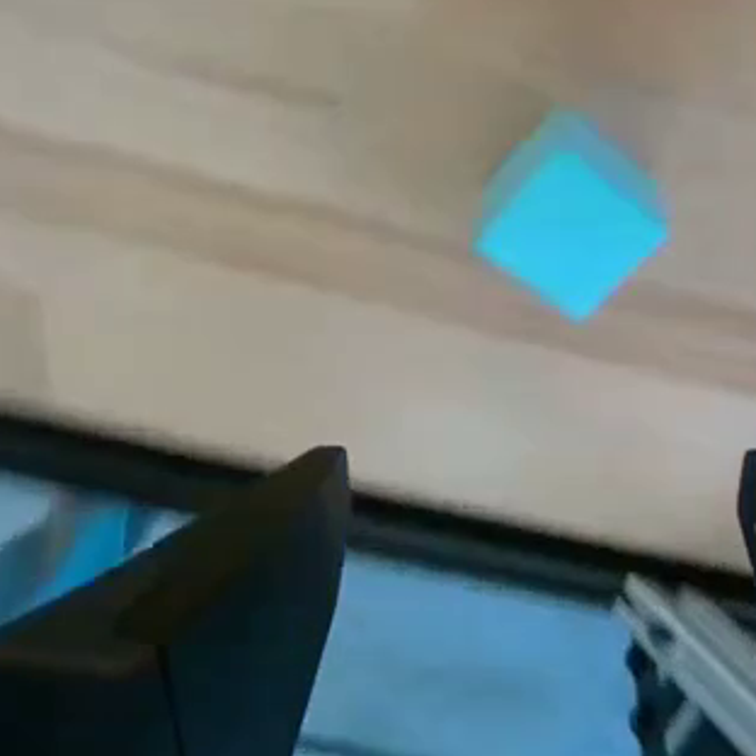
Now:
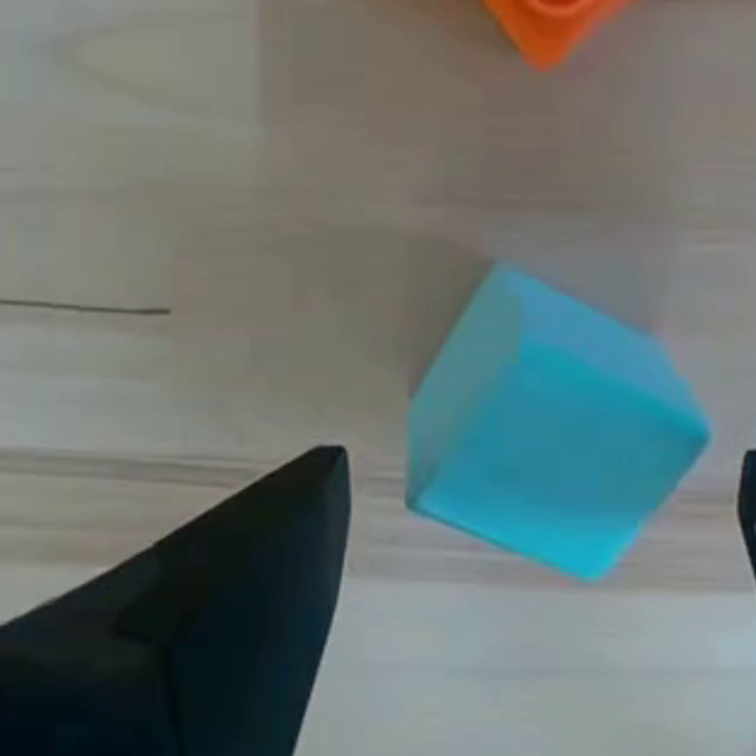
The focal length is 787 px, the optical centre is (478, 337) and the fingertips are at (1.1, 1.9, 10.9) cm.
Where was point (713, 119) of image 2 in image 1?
[717, 32]
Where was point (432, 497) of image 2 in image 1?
[483, 244]
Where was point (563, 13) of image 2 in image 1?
out of view
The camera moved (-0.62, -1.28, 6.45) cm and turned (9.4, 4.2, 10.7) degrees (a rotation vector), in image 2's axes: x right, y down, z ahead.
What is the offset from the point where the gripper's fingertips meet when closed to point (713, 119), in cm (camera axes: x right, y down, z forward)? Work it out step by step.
Match in image 1: (717, 32)
Lens distortion: small
Corrected for the turn = (717, 32) rotated by (-9.4, -4.2, -10.7) degrees = (600, 145)
Shift in x = 600 - 713 = -113 px
Pixels from centre = 600 - 478 = 122 px
Depth = (focal length × move right - pixels from centre × move ahead) / shift = (787 × (-0.62) - 122 × 6.45) / (-113) = (-487.94 - 786.9) / (-113) = -1274.84 / (-113) = 11.3 cm
Right of the camera = (x - centre x) × depth / focal length = (713 - 478) × 11.3 / 787 = 3.4 cm
Down from the camera = (y - centre y) × depth / focal length = (119 - 337) × 11.3 / 787 = -3.1 cm
From the fingertips = (right, down, depth) - fingertips = (3.4, -3.1, 11.3) - (1.1, 1.9, 10.9) = (2.3, -5.0, 0.4) cm
Between the fingers? no
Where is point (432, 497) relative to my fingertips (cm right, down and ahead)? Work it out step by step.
Match in image 1: (483, 244)
Lens distortion: small
Corrected for the turn = (483, 244) rotated by (-9.4, -4.2, -10.7) degrees = (420, 379)
Shift in y = 379 - 497 = -118 px
Pixels from centre = 379 - 337 = 42 px
Depth = (focal length × move down - pixels from centre × move ahead) / shift = (787 × (-1.28) - 42 × 6.45) / (-118) = (-1007.36 - 270.9) / (-118) = -1278.26 / (-118) = 10.8 cm
Right of the camera = (x - centre x) × depth / focal length = (432 - 478) × 10.8 / 787 = -0.6 cm
Down from the camera = (y - centre y) × depth / focal length = (497 - 337) × 10.8 / 787 = 2.2 cm
From the fingertips = (right, down, depth) - fingertips = (-0.6, 2.2, 10.8) - (1.1, 1.9, 10.9) = (-1.7, 0.3, -0.1) cm
Between the fingers? yes
